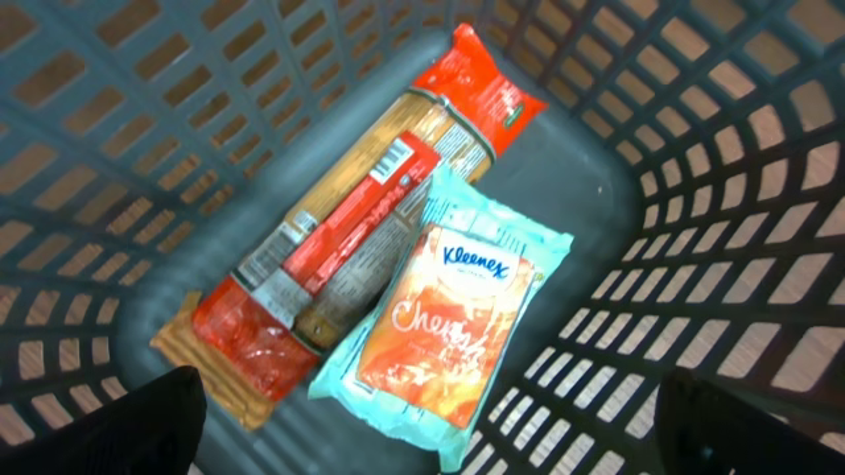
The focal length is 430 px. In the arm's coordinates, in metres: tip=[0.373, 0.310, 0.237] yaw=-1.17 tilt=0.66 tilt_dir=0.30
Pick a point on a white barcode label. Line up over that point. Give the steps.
White barcode label: pixel (398, 153)
Going straight down, the gripper lands at: (405, 361)
Gap right in the picture ≈ -0.003 m
Gap up in the picture ≈ 0.128 m
Picture right, in the arm's axes = (cos(yaw), sin(yaw)) = (cos(-1.17), sin(-1.17)) = (0.390, -0.921)
Picture up, in the arm's axes = (-sin(yaw), cos(yaw)) = (0.921, 0.390)
Move = gap right · picture right + gap up · picture up = -0.003 · (0.390, -0.921) + 0.128 · (0.921, 0.390) = (0.117, 0.053) m
Target = tip + move = (0.373, 0.310) + (0.117, 0.053) = (0.490, 0.363) m
Distance to move = √(0.117² + 0.053²) = 0.128 m
Lined up already (within 0.02 m)? 0.128 ≥ 0.02, so no
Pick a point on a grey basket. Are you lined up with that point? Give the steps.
Grey basket: pixel (186, 106)
Going straight down, the gripper lands at: (405, 361)
Gap right in the picture ≈ -0.112 m
Gap up in the picture ≈ 0.122 m
Picture right, in the arm's axes = (cos(yaw), sin(yaw)) = (cos(-1.17), sin(-1.17)) = (0.390, -0.921)
Picture up, in the arm's axes = (-sin(yaw), cos(yaw)) = (0.921, 0.390)
Move = gap right · picture right + gap up · picture up = -0.112 · (0.390, -0.921) + 0.122 · (0.921, 0.390) = (0.069, 0.151) m
Target = tip + move = (0.373, 0.310) + (0.069, 0.151) = (0.442, 0.461) m
Distance to move = √(0.069² + 0.151²) = 0.166 m
Lined up (within 0.02 m)? 0.166 ≥ 0.02, so no
